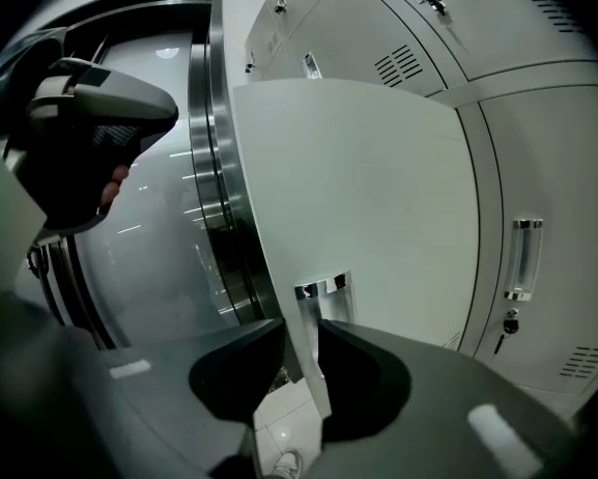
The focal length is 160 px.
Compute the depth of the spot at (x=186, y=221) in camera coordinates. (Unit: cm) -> 63.7 cm
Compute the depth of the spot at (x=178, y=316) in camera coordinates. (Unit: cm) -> 60.8 cm
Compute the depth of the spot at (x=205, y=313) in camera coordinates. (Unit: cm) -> 67.5 cm
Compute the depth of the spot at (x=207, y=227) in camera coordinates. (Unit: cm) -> 67.4 cm
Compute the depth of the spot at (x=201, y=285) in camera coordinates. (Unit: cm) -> 67.3 cm
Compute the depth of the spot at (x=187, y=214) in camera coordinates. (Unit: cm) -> 64.0 cm
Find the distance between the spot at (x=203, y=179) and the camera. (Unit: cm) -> 65.8 cm
